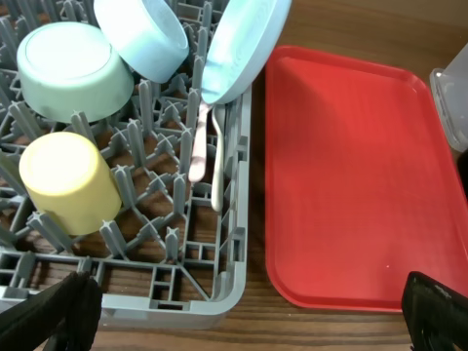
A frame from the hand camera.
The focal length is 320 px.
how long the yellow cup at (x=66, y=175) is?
Roughly 9.4 cm at its longest.
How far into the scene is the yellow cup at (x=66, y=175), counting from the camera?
Looks like 24.0 cm.
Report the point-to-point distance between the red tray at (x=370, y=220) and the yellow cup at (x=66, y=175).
They're about 35.2 cm apart.
